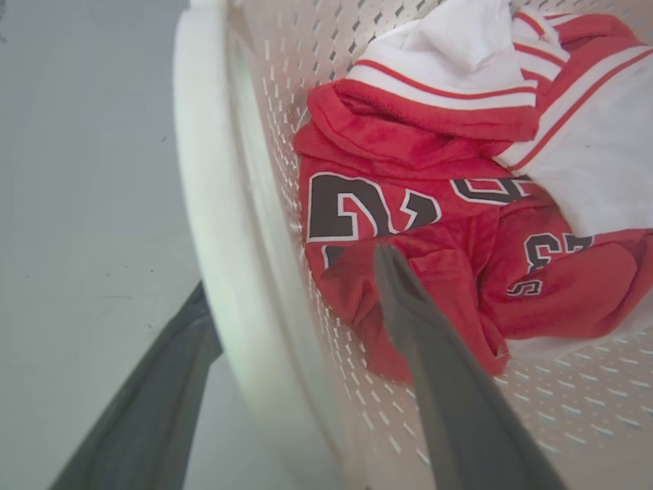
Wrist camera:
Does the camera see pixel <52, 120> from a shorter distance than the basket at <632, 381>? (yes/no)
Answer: No
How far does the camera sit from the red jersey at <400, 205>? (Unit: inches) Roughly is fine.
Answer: 8 in
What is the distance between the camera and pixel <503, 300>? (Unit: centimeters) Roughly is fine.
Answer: 20 cm
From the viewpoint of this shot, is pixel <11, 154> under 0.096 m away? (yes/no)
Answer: No
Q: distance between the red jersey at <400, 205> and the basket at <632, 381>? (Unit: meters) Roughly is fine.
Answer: 0.15 m
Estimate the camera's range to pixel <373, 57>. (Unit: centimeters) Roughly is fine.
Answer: 19 cm
